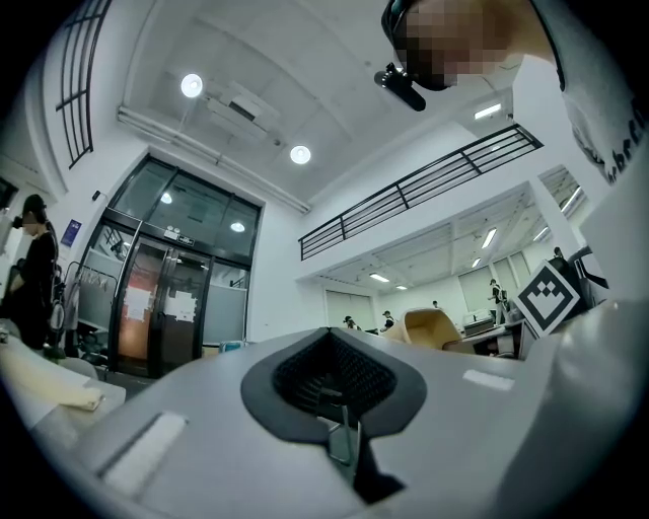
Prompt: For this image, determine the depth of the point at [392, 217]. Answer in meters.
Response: That's 2.605 m.

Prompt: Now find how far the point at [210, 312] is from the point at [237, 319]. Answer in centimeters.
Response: Roughly 58.0 cm.

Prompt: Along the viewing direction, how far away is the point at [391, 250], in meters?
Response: Maybe 3.333 m.

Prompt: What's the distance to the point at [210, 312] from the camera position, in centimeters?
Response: Close to 243.1 cm.

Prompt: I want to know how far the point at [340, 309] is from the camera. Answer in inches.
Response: About 199.1 in.

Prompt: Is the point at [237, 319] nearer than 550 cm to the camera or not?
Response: Yes

